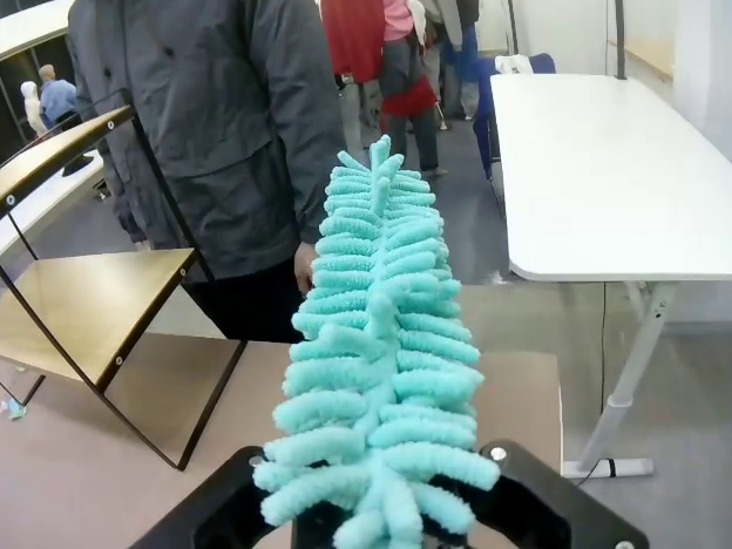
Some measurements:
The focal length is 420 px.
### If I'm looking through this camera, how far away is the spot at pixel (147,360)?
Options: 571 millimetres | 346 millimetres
571 millimetres

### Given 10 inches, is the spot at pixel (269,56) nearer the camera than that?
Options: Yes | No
No

